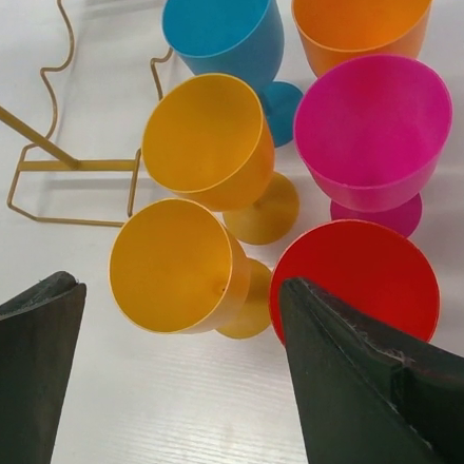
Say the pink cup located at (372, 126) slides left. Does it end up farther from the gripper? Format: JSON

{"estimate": false}

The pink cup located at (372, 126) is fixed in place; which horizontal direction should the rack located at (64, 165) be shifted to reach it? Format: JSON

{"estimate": "right"}

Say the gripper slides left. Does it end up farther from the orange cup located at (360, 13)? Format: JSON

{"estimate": true}

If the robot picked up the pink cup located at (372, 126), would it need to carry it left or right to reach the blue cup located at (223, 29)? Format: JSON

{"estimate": "left"}

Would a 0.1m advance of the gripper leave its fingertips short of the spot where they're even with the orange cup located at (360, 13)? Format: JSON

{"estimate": true}

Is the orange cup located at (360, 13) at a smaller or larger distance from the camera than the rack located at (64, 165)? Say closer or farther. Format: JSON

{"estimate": "closer"}

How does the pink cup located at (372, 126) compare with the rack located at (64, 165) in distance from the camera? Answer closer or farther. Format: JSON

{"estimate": "closer"}

